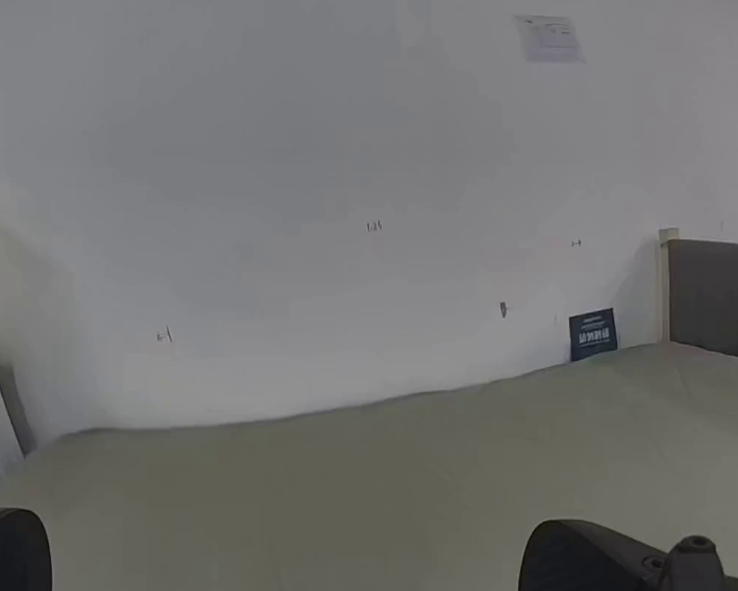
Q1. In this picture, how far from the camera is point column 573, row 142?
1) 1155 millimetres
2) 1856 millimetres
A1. 1)

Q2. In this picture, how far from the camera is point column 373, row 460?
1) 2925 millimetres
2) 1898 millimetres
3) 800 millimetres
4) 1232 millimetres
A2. 3)

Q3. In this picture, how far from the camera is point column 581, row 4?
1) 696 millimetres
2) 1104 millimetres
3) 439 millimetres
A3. 2)

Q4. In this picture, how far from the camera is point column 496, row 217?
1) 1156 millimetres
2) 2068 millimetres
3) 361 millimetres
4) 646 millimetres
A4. 1)

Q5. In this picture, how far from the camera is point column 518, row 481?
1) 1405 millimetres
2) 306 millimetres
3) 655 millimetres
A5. 3)

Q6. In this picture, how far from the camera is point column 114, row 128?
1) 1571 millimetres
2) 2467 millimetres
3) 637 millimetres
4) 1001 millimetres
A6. 4)

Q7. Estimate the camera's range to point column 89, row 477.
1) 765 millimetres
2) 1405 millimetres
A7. 1)

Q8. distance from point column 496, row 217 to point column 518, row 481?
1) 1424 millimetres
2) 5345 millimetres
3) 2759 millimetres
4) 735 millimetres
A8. 4)

